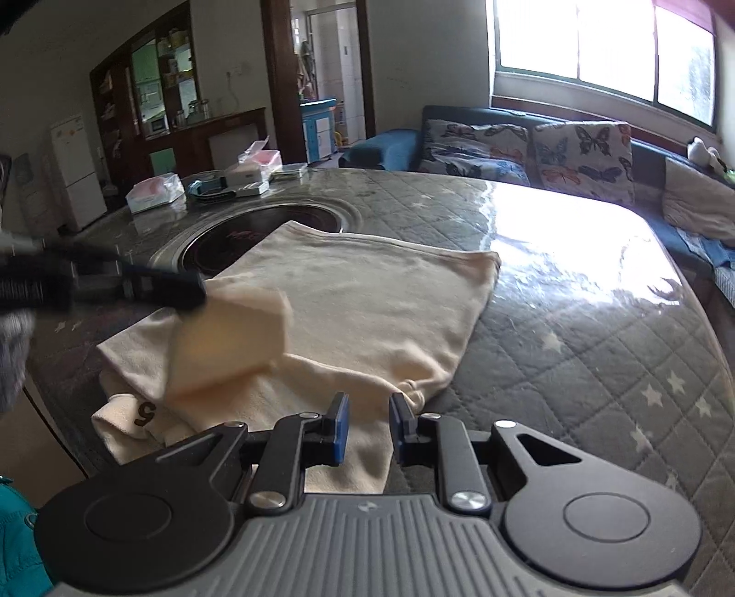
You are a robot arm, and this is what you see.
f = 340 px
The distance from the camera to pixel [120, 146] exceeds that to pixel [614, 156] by 168.0 cm.
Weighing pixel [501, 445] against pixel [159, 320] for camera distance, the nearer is pixel [501, 445].
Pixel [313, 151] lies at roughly 307.7 cm from the camera.
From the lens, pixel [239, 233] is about 46.9 cm away.
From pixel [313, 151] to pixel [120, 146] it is 262.9 cm.
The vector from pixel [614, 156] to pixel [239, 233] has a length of 192.2 cm.
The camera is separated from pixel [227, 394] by 20.5 cm.
